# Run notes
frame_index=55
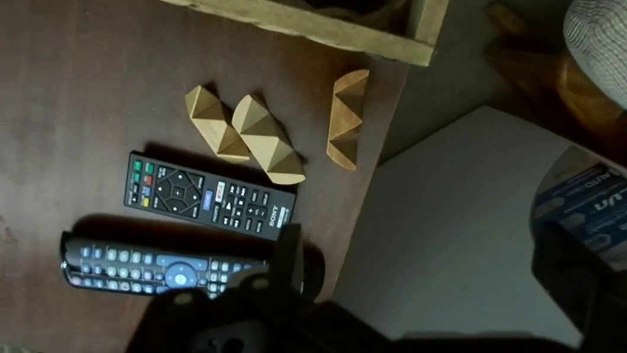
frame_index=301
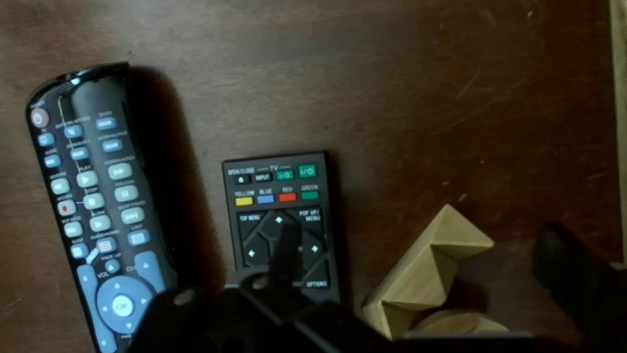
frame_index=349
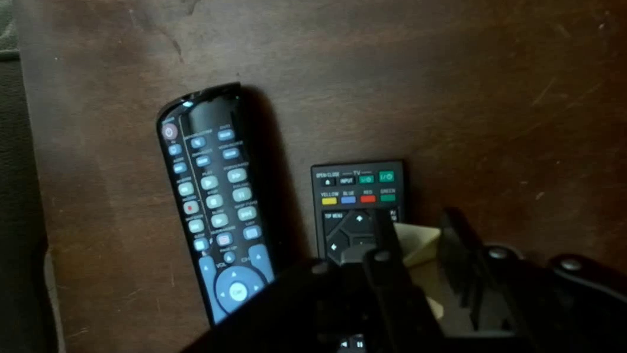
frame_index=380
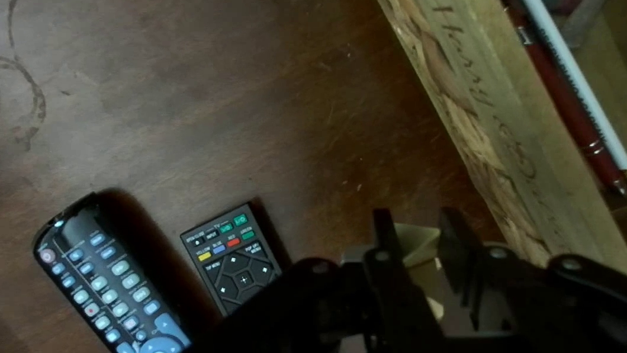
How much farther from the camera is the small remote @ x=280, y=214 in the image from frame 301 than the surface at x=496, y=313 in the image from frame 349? 75 mm
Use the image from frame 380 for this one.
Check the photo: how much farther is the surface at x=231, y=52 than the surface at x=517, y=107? 115 mm
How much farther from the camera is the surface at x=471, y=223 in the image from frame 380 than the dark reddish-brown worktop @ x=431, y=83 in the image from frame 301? 84 mm
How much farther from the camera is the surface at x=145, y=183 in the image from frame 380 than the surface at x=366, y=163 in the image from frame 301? 82 mm
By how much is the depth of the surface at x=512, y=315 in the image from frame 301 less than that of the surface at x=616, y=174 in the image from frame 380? 54 mm
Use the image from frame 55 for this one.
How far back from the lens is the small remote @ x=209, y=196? 345 mm
